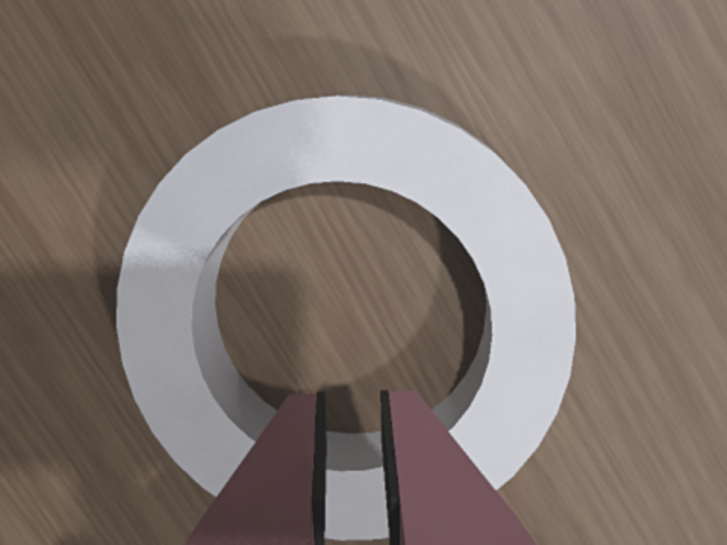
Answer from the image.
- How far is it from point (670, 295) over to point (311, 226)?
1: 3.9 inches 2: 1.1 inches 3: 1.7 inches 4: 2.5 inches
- 1: 3.9 inches
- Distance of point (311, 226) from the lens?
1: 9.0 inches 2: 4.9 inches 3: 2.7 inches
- 1: 9.0 inches
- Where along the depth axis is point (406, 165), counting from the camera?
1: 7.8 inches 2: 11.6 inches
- 1: 7.8 inches
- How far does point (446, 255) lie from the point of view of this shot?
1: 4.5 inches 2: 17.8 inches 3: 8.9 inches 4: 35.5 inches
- 3: 8.9 inches
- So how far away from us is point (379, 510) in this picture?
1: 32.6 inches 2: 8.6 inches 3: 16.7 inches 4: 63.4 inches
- 2: 8.6 inches
